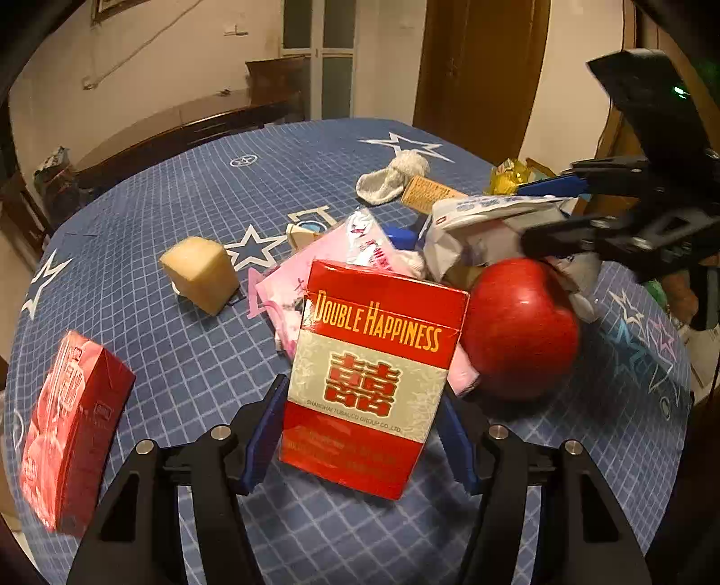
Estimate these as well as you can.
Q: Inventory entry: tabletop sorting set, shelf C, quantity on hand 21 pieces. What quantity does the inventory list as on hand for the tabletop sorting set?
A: 21 pieces
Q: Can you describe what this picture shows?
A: A black gripper holds a red and cream Double Happiness box above a table with a blue patterned cloth, where a red apple, a pale block and various packets are lying.
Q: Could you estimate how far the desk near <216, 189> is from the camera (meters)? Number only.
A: 0.279
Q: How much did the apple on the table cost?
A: I can't tell the apple's price from a photo.
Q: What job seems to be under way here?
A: Picking up items from a table
